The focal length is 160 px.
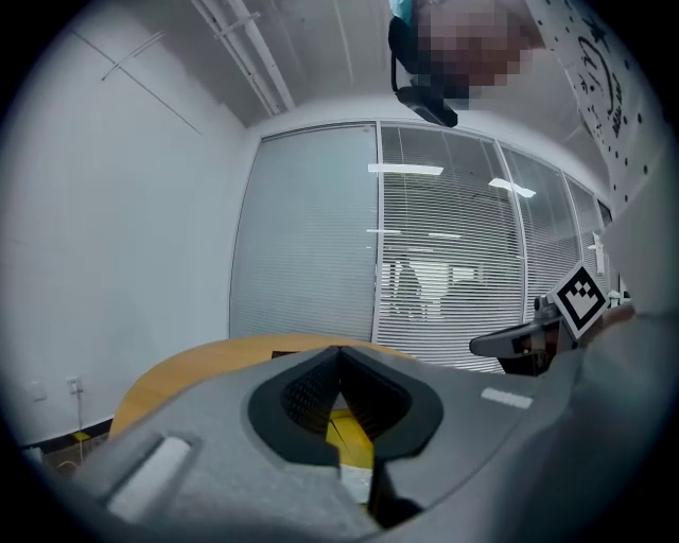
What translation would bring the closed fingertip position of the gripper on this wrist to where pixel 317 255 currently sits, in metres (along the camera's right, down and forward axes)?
(-0.155, -0.146, 0.950)

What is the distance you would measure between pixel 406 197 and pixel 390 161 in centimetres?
33.6

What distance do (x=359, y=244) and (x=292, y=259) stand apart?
0.469 meters

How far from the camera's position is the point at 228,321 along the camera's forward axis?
3.692 ft

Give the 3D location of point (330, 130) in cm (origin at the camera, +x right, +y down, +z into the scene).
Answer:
(-8.4, -125.0, 118.5)

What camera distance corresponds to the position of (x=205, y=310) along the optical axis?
1068 mm

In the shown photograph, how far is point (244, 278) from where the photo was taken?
1141 millimetres

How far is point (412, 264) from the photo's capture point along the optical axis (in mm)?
957

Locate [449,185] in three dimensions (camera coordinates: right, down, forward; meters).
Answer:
(0.807, -0.620, 0.969)

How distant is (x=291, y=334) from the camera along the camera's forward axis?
0.883m

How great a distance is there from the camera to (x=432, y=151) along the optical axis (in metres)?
1.016

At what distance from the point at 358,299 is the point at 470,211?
1.021 m

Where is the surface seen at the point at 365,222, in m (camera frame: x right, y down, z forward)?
(0.170, -0.311, 1.031)

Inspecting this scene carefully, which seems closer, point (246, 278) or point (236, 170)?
point (246, 278)

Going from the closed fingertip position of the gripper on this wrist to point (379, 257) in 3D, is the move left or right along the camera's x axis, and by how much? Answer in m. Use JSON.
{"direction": "right", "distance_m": 0.239}

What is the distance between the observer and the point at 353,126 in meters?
1.151

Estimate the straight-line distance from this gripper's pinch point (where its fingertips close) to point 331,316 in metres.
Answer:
0.927

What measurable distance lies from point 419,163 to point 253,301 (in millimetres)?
1644

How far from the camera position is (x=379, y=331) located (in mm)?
937

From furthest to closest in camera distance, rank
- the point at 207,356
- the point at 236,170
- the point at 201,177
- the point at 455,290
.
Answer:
the point at 236,170 > the point at 201,177 > the point at 455,290 > the point at 207,356

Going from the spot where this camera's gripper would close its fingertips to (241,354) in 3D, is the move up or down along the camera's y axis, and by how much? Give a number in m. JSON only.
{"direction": "down", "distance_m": 0.286}

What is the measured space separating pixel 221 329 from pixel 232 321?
0.441 feet

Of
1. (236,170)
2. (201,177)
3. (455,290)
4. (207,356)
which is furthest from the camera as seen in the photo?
(236,170)

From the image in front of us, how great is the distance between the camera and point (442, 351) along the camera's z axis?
0.862 meters

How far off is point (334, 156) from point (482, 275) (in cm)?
140.4

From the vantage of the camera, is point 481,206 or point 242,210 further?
point 242,210

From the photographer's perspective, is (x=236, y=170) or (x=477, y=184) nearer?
(x=477, y=184)
